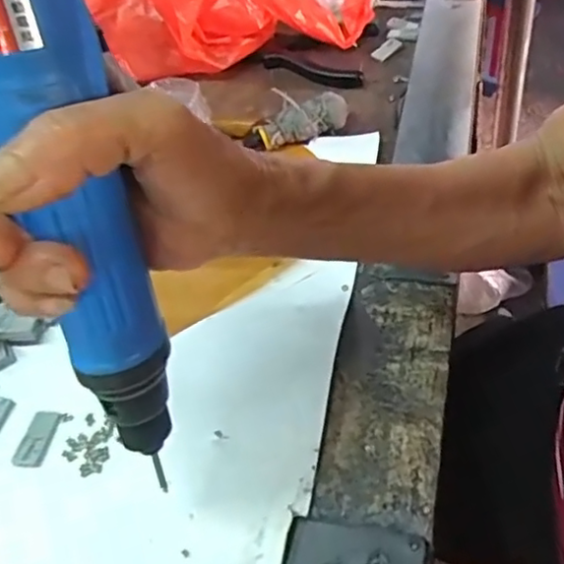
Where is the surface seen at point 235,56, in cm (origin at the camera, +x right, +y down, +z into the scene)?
(-3.9, -19.5, 53.6)

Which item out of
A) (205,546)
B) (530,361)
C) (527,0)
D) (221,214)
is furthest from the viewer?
(527,0)

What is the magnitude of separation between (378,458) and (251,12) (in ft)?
1.181

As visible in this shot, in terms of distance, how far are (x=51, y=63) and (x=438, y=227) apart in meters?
0.184

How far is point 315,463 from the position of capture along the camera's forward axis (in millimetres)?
319

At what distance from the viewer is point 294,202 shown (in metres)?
0.251

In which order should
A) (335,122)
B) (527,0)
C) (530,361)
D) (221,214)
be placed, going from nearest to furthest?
(221,214) < (530,361) < (335,122) < (527,0)

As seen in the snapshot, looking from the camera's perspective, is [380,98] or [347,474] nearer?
[347,474]

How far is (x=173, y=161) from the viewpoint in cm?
20.2

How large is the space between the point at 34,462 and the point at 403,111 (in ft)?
1.080

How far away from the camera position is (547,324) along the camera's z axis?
44.3 centimetres

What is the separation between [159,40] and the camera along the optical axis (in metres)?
0.539

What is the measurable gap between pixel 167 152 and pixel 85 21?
0.146ft

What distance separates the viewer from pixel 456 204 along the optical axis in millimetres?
297

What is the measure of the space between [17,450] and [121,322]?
169 mm

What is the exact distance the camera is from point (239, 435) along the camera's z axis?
335mm

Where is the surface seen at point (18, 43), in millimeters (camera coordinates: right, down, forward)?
(-71, -65, 176)

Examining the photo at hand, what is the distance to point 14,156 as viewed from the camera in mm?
179

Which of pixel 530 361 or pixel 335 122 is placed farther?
pixel 335 122

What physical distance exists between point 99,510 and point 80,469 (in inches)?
0.98

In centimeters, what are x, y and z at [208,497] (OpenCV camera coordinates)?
(-3.2, 9.8, 32.3)

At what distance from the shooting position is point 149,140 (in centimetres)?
19.2
